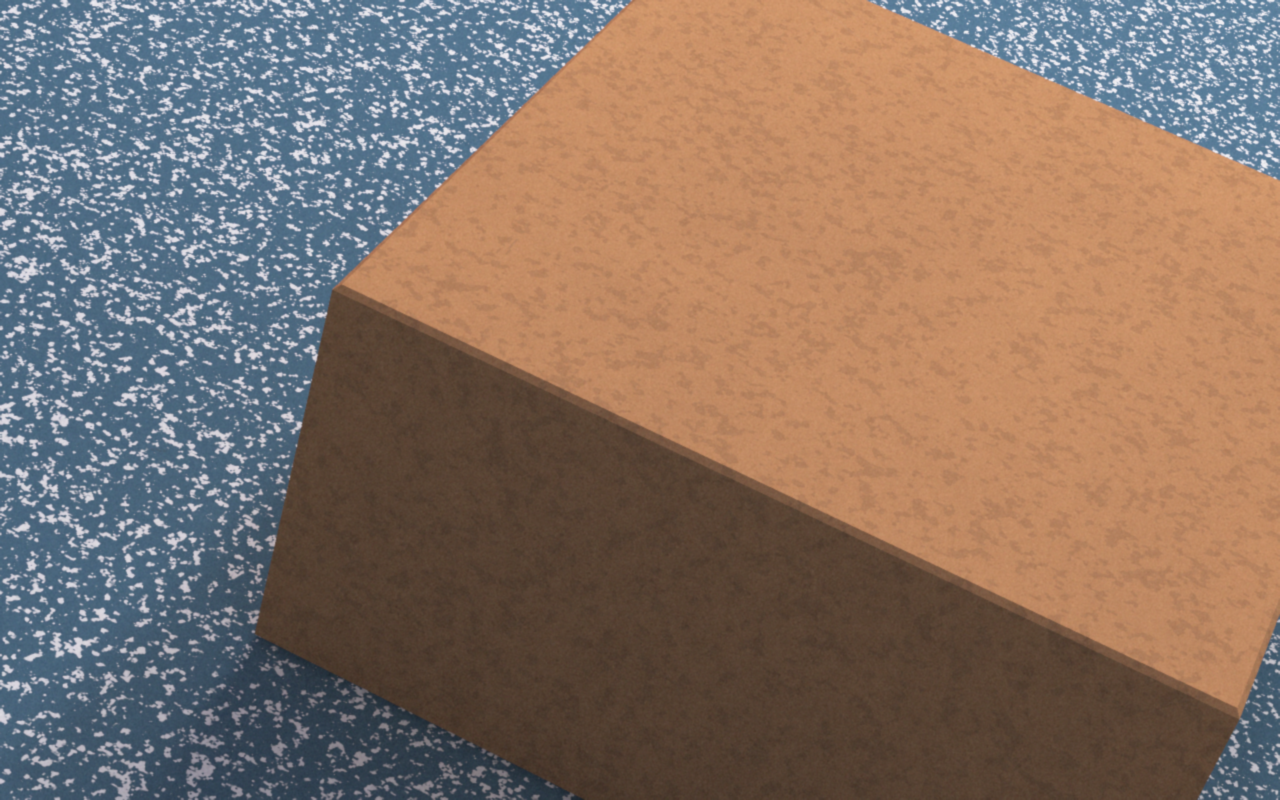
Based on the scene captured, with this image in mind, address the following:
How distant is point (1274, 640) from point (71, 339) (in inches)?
7.66

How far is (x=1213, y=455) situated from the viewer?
1.227 feet

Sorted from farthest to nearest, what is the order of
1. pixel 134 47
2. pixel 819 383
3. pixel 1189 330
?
pixel 134 47
pixel 1189 330
pixel 819 383

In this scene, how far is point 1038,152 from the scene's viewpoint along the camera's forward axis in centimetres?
42.5

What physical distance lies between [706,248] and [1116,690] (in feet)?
0.280

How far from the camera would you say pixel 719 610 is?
357 mm

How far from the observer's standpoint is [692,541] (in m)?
0.353

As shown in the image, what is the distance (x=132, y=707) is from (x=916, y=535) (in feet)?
0.357

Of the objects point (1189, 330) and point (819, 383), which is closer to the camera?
point (819, 383)

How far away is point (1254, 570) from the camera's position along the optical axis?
35.6 cm

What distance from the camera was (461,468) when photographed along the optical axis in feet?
1.188

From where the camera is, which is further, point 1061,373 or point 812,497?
point 1061,373

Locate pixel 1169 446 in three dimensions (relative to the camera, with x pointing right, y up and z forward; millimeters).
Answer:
(70, -6, 373)

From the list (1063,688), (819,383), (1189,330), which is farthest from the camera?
(1189,330)

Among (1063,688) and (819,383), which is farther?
(819,383)

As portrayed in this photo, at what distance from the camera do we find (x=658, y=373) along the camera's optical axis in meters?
0.358

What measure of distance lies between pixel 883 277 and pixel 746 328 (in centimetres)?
2.7

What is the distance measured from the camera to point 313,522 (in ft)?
1.237

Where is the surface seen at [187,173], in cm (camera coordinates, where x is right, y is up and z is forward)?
(-7.6, 3.8, 47.5)

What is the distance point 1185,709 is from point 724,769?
0.212 ft

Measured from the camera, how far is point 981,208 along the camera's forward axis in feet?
1.340

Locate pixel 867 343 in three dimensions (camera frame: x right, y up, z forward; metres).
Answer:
(0.030, 0.007, 0.374)

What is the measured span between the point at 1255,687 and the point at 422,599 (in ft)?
0.460
